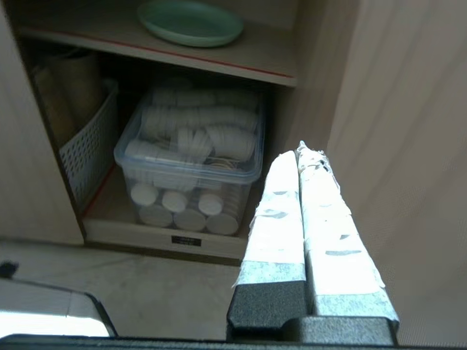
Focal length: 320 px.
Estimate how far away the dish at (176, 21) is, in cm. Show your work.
Actual span ≈ 19.5 cm
Opposite edges: (137, 15), (241, 32)
Apparent span = √((241 − 137)² + (32 − 15)²) = 105 px
Distance from the camera = focal length × actual span / apparent span = 320 × 19.5 / 105 = 59.4 cm
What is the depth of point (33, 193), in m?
0.604
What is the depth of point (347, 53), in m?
0.330
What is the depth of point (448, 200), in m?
0.177
